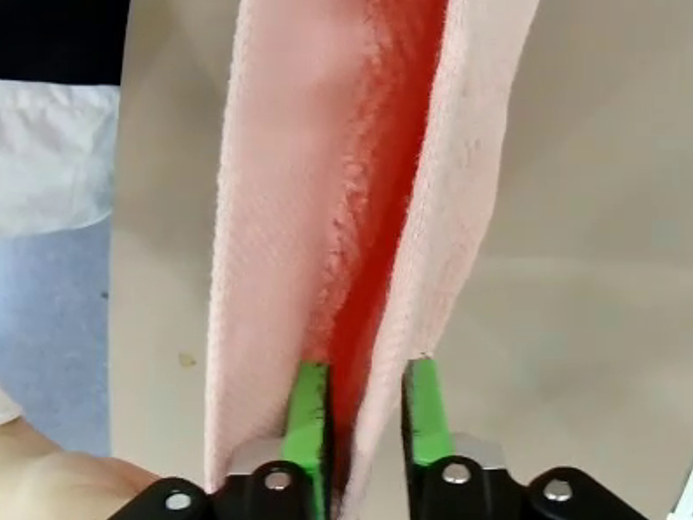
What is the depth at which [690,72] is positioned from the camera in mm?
432

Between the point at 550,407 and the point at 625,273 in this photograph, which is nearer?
the point at 625,273

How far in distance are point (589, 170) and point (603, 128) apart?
0.035 m

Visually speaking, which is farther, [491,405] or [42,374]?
[42,374]

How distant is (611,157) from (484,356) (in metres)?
0.199

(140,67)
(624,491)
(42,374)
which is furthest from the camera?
(42,374)

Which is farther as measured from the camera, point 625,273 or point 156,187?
point 156,187

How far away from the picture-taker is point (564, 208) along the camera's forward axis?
487 mm

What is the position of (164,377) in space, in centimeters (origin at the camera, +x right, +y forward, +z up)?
(-19.1, 64.3, -12.5)

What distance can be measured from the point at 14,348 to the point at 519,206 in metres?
1.934

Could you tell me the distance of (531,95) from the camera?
0.476 meters

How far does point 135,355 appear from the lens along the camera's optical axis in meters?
0.649

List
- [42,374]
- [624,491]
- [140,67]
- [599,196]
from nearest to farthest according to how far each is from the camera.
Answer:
[599,196], [624,491], [140,67], [42,374]

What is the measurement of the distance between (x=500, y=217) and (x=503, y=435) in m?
0.198

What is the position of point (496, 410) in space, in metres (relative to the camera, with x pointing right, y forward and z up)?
(0.132, 0.541, -0.135)

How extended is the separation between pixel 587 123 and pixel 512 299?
15.8cm

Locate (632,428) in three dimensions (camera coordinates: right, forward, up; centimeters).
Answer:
(25.0, 50.6, -15.1)

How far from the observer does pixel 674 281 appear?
0.471 metres

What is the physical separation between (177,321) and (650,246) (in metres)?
0.447

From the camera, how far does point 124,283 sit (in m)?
0.632

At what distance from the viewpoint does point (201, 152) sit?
574mm

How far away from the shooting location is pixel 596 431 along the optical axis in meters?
0.518

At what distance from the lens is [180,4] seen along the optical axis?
549 mm
